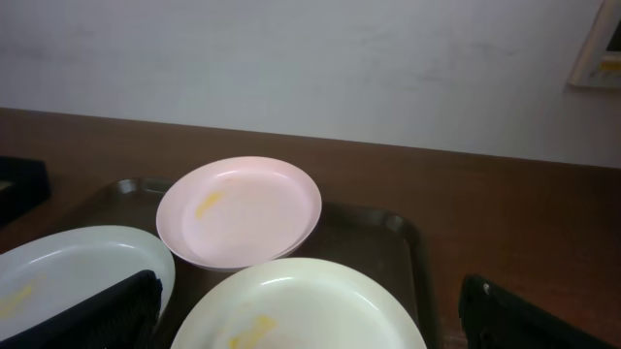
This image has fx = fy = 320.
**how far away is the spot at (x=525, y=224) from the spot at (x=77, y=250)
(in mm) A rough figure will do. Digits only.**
531

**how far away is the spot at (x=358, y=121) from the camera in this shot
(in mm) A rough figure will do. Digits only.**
607

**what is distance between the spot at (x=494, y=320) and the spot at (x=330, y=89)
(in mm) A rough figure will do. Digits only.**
543

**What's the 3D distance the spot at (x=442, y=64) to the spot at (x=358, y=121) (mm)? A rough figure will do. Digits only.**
175

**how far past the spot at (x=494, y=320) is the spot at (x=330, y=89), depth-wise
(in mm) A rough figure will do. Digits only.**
508

